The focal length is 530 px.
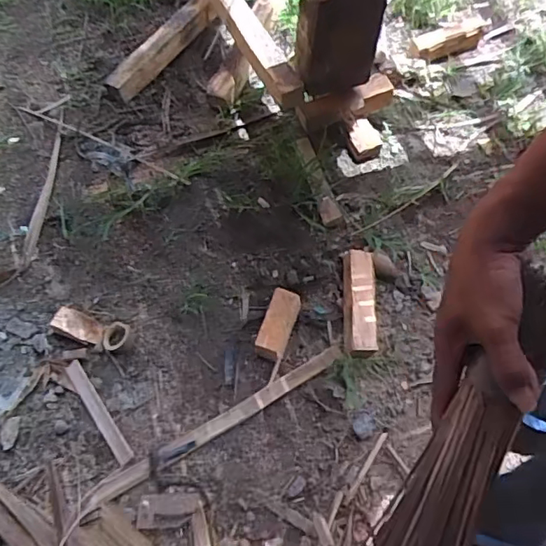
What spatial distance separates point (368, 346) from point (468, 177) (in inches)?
18.35

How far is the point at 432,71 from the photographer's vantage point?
4.040 feet

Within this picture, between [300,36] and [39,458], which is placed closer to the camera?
[39,458]

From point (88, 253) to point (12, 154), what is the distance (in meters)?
0.314

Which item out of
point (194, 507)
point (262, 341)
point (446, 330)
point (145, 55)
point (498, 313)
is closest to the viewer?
point (498, 313)

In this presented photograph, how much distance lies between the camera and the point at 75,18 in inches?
52.00

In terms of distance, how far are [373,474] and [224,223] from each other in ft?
1.715

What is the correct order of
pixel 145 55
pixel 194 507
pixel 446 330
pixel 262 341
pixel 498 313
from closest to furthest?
pixel 498 313 < pixel 446 330 < pixel 194 507 < pixel 262 341 < pixel 145 55

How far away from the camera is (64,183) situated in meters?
1.081

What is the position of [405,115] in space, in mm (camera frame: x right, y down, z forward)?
(289, -343, 1163)

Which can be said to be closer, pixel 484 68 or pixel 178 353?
pixel 178 353

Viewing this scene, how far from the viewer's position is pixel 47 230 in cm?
101.9

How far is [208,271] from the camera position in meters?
0.975

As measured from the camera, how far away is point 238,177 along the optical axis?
108.5cm

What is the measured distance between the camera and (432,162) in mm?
1110

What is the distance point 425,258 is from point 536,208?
0.633m

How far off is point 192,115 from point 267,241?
1.241 feet

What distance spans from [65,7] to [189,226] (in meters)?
0.744

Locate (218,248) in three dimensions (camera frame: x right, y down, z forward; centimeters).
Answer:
(-10.2, -4.5, 100.1)

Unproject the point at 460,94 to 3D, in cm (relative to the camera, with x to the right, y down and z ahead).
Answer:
(42.4, -40.3, 121.0)

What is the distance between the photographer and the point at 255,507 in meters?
0.770

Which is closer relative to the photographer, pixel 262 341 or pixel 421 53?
pixel 262 341

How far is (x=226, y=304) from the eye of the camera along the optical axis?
0.941 meters
